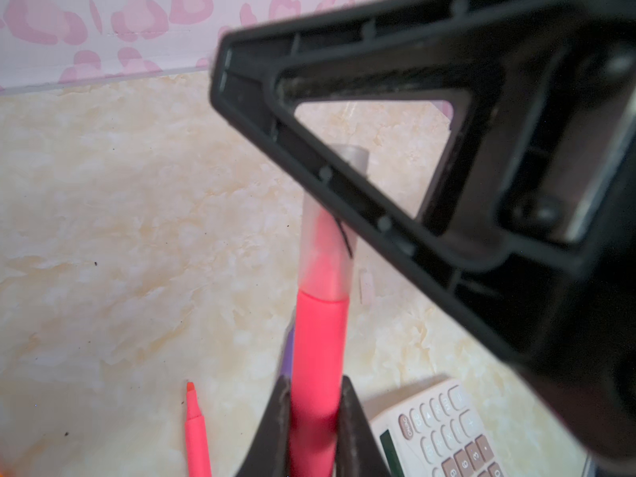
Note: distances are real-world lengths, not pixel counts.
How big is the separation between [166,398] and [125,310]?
3.30 inches

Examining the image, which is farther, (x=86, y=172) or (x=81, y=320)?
(x=86, y=172)

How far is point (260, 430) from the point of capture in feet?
0.208

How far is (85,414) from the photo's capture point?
7.88 inches

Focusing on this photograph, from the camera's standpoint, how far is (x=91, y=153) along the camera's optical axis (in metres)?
0.308

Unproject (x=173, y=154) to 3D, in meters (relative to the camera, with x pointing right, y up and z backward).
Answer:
(-0.188, 0.102, -0.342)

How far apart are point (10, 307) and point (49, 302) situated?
0.087 feet

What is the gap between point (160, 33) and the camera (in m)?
0.402

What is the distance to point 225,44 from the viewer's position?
2.26 inches

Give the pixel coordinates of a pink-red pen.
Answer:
[320, 338]

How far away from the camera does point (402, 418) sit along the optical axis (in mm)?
243

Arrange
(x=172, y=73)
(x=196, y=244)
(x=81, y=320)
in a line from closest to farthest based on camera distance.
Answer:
(x=81, y=320) → (x=196, y=244) → (x=172, y=73)

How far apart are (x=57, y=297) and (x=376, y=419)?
0.977 ft

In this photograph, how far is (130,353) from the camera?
227mm

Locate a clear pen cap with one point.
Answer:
(330,247)

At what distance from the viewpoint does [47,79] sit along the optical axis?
34.8cm

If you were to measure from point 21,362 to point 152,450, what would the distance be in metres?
0.122

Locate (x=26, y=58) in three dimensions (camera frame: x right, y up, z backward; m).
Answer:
(-0.371, 0.215, -0.329)
